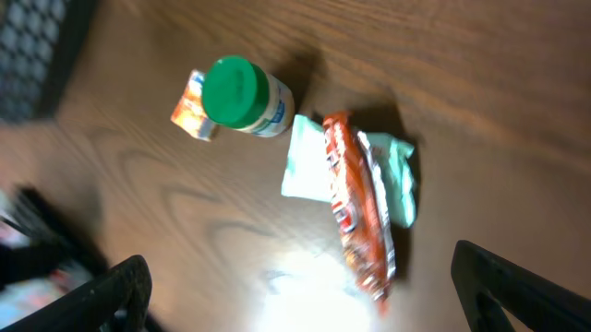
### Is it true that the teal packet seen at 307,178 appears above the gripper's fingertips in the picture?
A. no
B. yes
B

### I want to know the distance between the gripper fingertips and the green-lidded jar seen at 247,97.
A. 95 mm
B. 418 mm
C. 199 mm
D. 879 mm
C

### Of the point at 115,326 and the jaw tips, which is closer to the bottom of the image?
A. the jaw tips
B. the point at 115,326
B

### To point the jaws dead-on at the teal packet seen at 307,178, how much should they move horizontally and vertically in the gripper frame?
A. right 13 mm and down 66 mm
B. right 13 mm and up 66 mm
A

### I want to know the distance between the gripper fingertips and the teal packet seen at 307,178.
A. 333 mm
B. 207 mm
B

